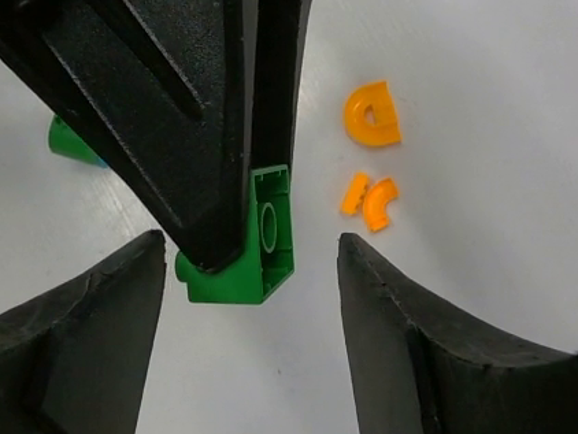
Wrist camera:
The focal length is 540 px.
**Question:** Does the spot at (367, 385) lie farther from the camera than the spot at (308, 236)? Return a boolean.
**Answer:** false

**Question:** For the spot at (314, 259) and the spot at (162, 44), which is farther from the camera? Reply in plain English.
**Answer:** The spot at (314, 259) is more distant.

**Question:** How distant is the spot at (314, 259) from the spot at (29, 403), in centimeters? No need to be exact. Reply in plain English.
**Answer:** I get 35 cm.

**Question:** Check if the spot at (29, 403) is closer to camera than the spot at (330, 299). Return a boolean.
**Answer:** true

**Question:** camera to the spot at (191, 212) distance pls
(in centimeters) No need to be exact. Reply in plain English.
**Answer:** About 12 cm.

